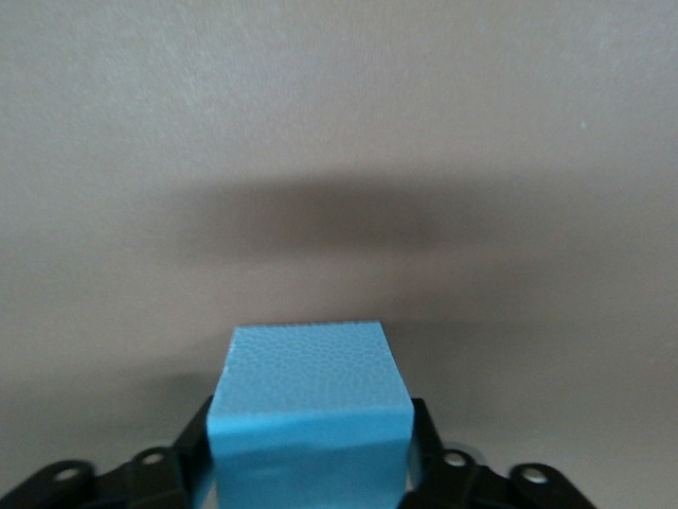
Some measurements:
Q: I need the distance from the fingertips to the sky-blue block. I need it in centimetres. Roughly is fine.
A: 5 cm
